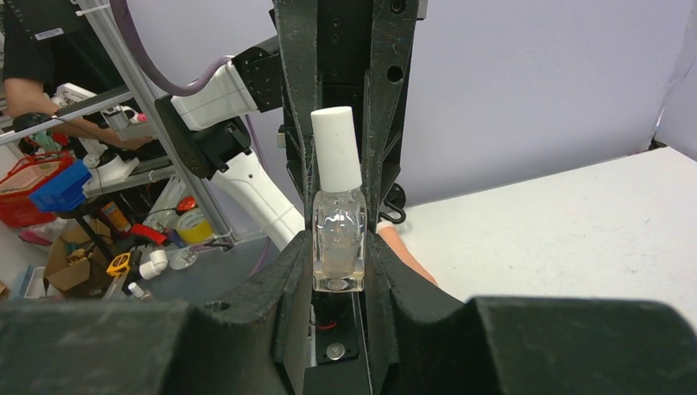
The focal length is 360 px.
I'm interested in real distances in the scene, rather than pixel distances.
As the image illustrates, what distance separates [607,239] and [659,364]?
2.473 feet

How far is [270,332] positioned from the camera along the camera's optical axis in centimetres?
5.9

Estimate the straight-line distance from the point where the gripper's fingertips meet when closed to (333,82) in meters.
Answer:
0.097

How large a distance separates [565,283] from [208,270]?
28.11 inches

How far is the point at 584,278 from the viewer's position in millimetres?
582

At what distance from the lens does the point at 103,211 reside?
2244mm

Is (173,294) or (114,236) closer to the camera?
(173,294)

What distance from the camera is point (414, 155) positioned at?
0.812 m

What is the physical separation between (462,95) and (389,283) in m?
0.727

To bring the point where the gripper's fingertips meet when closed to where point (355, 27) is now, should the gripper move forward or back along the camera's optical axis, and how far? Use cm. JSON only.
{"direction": "forward", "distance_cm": 3.6}

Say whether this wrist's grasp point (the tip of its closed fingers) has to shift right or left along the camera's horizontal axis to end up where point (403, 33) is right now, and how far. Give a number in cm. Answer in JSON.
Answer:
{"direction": "right", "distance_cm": 3.1}

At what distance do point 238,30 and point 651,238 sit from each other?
808 millimetres

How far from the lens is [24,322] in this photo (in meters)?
0.031

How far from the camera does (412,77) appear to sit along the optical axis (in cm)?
71.0

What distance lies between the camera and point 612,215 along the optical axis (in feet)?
2.216

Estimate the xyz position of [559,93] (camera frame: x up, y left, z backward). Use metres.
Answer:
(0.219, -0.453, -0.751)

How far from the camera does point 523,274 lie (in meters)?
0.617

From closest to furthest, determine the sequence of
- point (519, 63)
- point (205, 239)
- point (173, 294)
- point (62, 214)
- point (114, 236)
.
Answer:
1. point (519, 63)
2. point (173, 294)
3. point (205, 239)
4. point (62, 214)
5. point (114, 236)

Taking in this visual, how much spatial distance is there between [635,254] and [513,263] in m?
0.195

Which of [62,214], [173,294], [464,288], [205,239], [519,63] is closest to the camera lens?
[464,288]

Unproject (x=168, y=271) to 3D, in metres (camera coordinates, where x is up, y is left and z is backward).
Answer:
(-0.178, 0.420, -0.842)

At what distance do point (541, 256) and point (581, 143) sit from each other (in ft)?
1.175

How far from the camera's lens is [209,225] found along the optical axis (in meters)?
0.887

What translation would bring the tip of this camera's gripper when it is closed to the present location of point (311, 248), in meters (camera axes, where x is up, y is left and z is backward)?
(-0.001, 0.010, 0.018)

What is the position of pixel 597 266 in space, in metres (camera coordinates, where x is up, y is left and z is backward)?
(-0.117, -0.424, -0.595)

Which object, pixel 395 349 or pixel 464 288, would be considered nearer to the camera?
pixel 395 349

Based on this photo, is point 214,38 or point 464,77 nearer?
point 214,38
